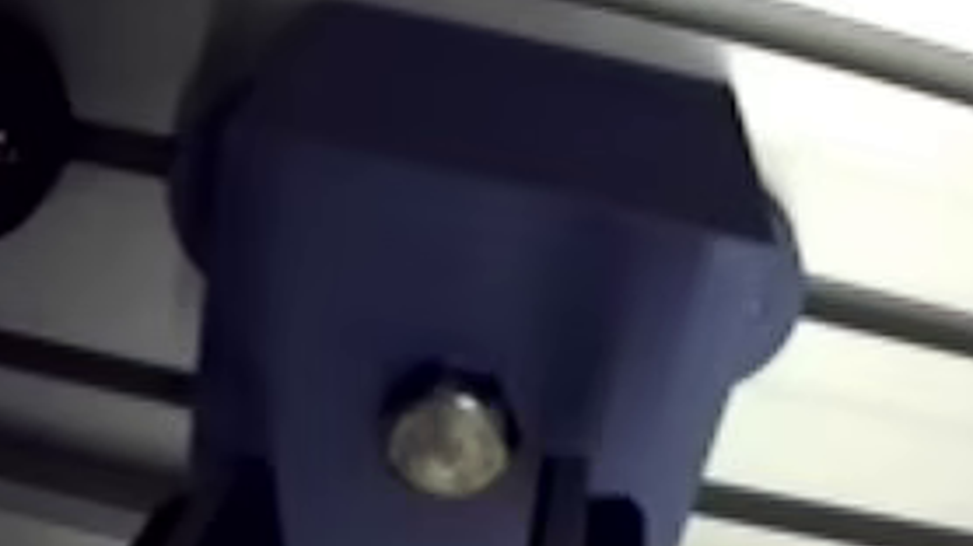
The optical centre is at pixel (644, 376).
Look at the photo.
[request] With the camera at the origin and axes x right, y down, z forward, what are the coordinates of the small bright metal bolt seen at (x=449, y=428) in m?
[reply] [-0.026, 0.007, 0.182]
